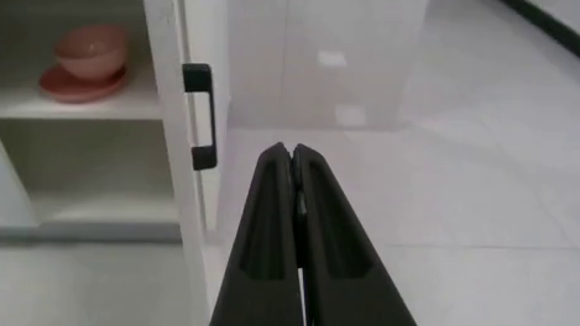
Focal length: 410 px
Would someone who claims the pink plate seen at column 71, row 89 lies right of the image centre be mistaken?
Yes.

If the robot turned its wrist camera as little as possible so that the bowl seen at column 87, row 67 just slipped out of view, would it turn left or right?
Right.

